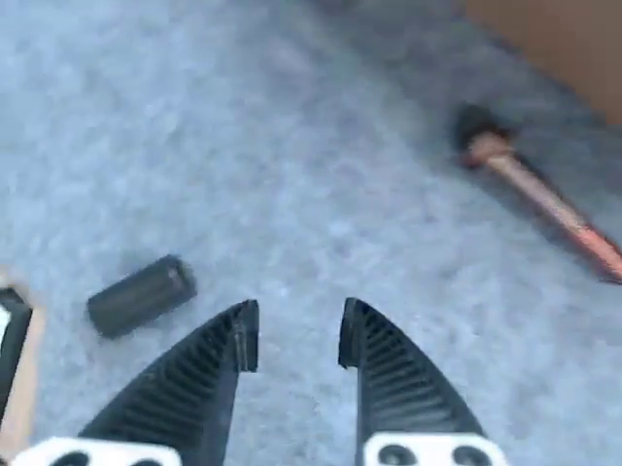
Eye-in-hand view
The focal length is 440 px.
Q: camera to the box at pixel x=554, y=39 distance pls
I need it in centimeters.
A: ~13.6 cm
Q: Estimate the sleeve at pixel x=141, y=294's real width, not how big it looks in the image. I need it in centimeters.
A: ~1.7 cm
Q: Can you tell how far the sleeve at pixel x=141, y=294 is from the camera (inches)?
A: ~5.9 in
